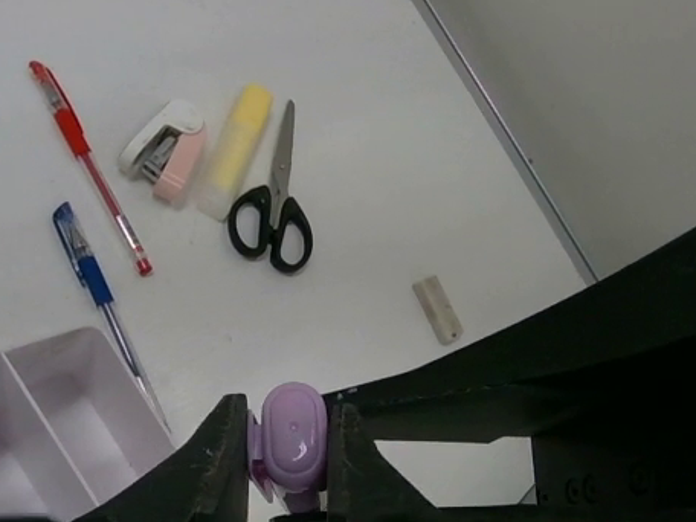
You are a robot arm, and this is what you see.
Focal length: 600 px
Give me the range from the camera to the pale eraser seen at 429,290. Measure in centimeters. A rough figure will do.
approx. 48 cm
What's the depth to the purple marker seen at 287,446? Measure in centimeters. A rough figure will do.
approx. 13 cm
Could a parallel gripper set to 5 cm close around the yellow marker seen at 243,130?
yes
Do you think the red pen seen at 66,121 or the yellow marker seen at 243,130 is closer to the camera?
the red pen
